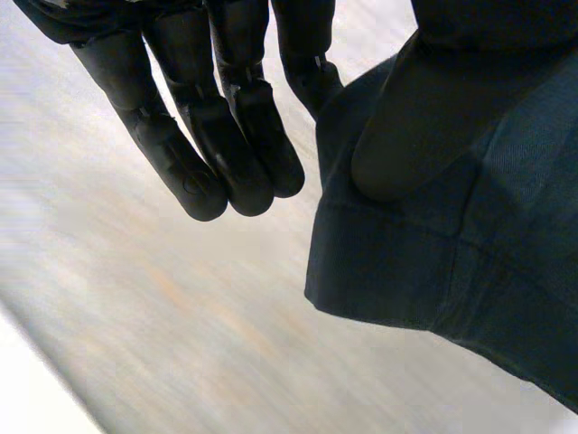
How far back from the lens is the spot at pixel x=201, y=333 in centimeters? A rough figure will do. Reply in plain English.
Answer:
Measured from the camera, the spot at pixel x=201, y=333 is 59 centimeters away.
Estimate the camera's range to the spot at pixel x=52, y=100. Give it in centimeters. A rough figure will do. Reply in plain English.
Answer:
The camera sees the spot at pixel x=52, y=100 at a depth of 69 centimeters.
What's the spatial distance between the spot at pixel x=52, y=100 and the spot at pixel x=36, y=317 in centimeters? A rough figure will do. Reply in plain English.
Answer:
The spot at pixel x=52, y=100 and the spot at pixel x=36, y=317 are 41 centimeters apart.
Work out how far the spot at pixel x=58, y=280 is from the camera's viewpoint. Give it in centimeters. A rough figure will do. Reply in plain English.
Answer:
The estimated depth of the spot at pixel x=58, y=280 from the camera is 63 centimeters.
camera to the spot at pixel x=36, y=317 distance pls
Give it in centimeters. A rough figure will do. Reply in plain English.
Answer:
The estimated depth of the spot at pixel x=36, y=317 from the camera is 63 centimeters.
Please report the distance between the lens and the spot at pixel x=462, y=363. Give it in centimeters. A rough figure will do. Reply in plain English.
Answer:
Looking through the camera, the spot at pixel x=462, y=363 is about 54 centimeters away.
